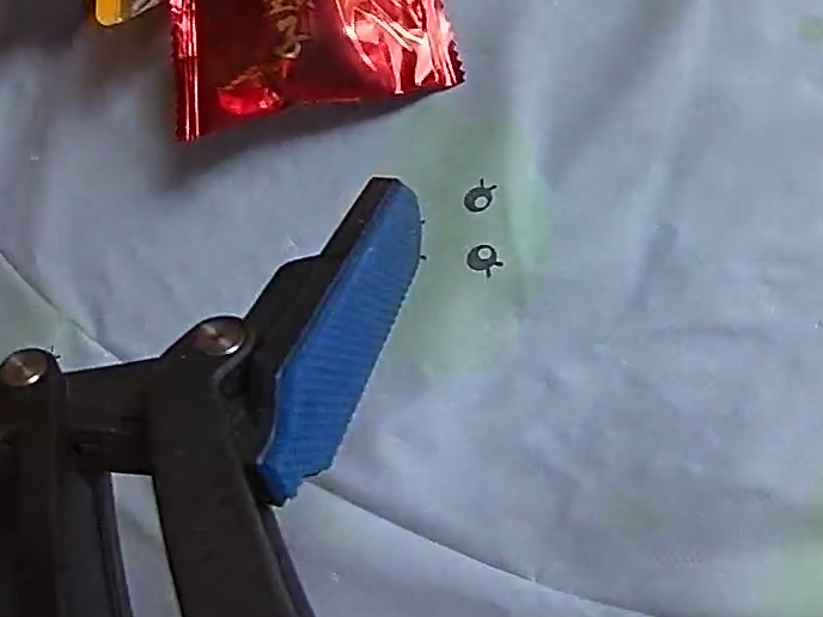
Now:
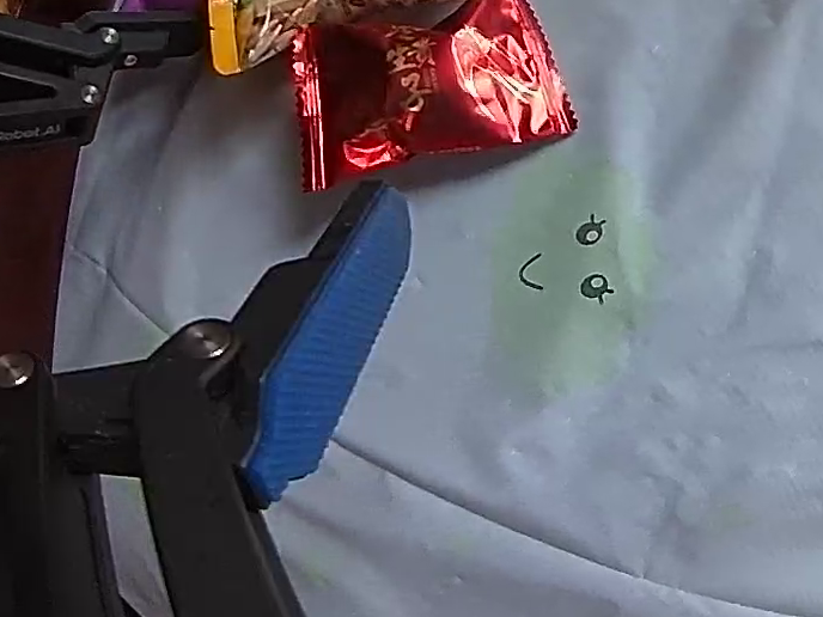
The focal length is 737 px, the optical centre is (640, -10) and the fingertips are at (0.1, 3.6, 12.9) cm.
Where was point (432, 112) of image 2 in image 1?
[309, 60]
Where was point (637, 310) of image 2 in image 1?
[528, 286]
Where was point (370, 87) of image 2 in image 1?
[247, 32]
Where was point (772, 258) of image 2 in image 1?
[676, 234]
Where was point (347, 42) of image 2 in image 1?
out of view
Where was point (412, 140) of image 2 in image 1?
[287, 88]
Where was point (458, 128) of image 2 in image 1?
[336, 77]
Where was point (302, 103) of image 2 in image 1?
[177, 44]
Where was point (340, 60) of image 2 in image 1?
[219, 0]
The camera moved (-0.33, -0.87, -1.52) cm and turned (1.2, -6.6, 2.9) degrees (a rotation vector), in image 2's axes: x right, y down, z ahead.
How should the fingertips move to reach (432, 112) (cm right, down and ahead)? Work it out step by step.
Same point in image 1: (309, 60)
Lens distortion: large, but it has little effect on this depth
With the camera's turn undone = (309, 60) rotated by (-1.2, 6.6, -2.9) degrees = (410, 86)
Shift in y = 86 − 112 = -26 px
Pixels from centre = 86 − (-10) = 96 px
Depth = (focal length × move down − pixels from centre × move ahead) ÷ shift = (737 × (-0.87) − 96 × (-1.52)) ÷ (-26) = (-641.19 − (-145.92)) ÷ (-26) = -495.27 ÷ (-26) = 19.0 cm
Right of the camera ≈ -5.6 cm
Down from the camera ≈ 3.3 cm
Offset = (right, down, depth) − fingertips = (-5.6, 3.3, 19.0) − (0.1, 3.6, 12.9) = (-5.7, -0.3, 6.1) cm
Between the fingers? no
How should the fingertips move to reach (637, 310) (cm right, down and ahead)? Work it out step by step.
Same point in image 1: (528, 286)
Lens distortion: too large to triangulate
Depth ≈ 17.1 cm
Right of the camera ≈ -0.1 cm
Down from the camera ≈ 8.0 cm
Offset = (right, down, depth) − fingertips = (-0.1, 8.0, 17.1) − (0.1, 3.6, 12.9) = (-0.2, 4.4, 4.2) cm
Between the fingers? no
